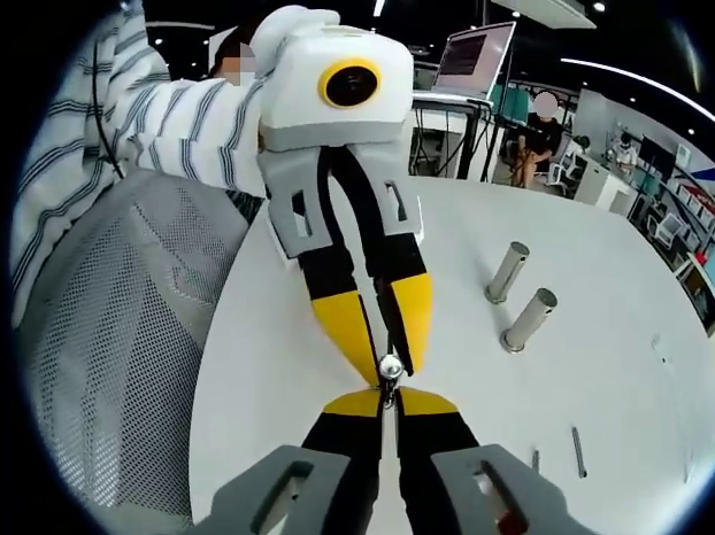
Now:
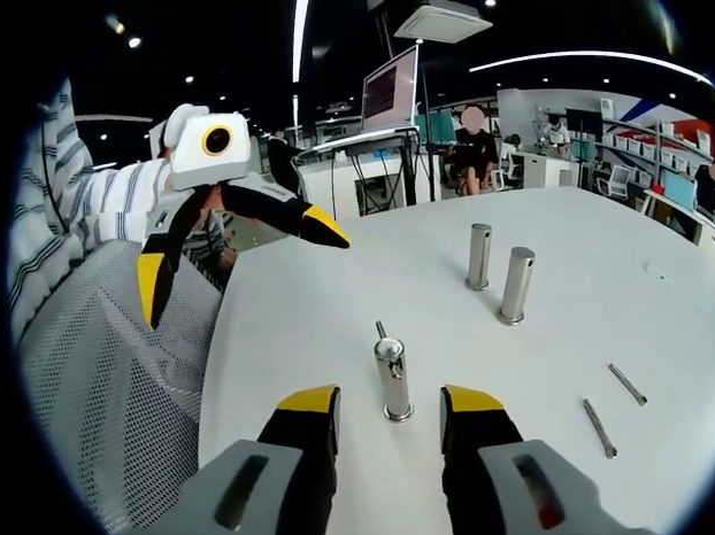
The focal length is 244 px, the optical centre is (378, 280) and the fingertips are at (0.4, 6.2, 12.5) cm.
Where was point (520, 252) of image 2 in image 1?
[544, 295]
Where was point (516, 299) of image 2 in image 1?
[524, 332]
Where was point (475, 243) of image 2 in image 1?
[508, 261]
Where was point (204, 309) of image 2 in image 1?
[226, 233]
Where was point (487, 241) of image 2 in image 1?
[520, 264]
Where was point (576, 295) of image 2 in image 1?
[579, 346]
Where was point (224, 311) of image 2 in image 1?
[247, 246]
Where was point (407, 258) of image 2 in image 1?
[439, 243]
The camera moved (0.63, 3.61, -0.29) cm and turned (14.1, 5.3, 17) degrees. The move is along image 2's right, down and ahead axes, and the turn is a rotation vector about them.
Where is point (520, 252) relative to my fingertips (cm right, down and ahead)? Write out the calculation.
In image 1: (544, 295)
Lens distortion: noticeable, but triangulation still works here
With the camera's turn undone = (544, 295) rotated by (-14.1, -5.3, -17) degrees = (522, 309)
Disparity in y = 309 - 252 = 57 px
Pixels from centre = 309 - 280 = 29 px
Depth = (focal length * move down - pixels from centre * move ahead) / disparity = (244 * 3.61 - 29 * (-0.29)) / 57 = (880.84 - (-8.41)) / 57 = 889.25 / 57 = 15.6 cm
Right of the camera: about 10.3 cm
Down from the camera: about -2.1 cm
Offset = (right, down, depth) - fingertips = (10.3, -2.1, 15.6) - (0.4, 6.2, 12.5) = (9.9, -8.3, 3.1) cm
Between the fingers? no
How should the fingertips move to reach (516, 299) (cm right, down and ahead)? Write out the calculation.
In image 1: (524, 332)
Lens distortion: noticeable, but triangulation still works here
With the camera's turn undone = (524, 332) rotated by (-14.1, -5.3, -17) degrees = (520, 350)
Disparity in y = 350 - 299 = 51 px
Pixels from centre = 350 - 280 = 70 px
Depth = (focal length * move down - pixels from centre * move ahead) / disparity = (244 * 3.61 - 70 * (-0.29)) / 51 = (880.84 - (-20.3)) / 51 = 901.14 / 51 = 17.7 cm
Right of the camera: about 11.3 cm
Down from the camera: about 1.5 cm
Offset = (right, down, depth) - fingertips = (11.3, 1.5, 17.7) - (0.4, 6.2, 12.5) = (10.9, -4.7, 5.2) cm
Between the fingers? no
